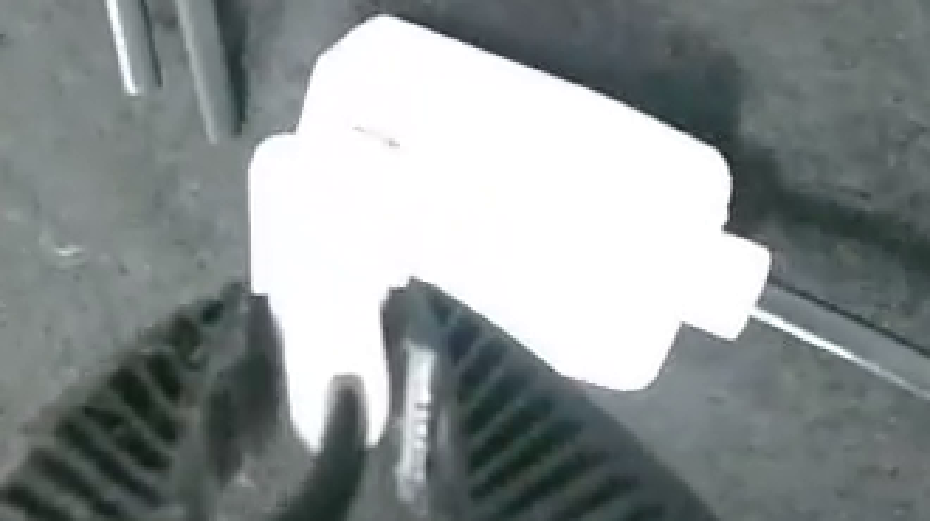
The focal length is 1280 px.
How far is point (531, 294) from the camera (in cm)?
14.4
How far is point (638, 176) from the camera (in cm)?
14.1
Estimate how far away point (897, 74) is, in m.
0.145
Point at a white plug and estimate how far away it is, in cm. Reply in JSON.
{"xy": [463, 170], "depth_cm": 14.2}
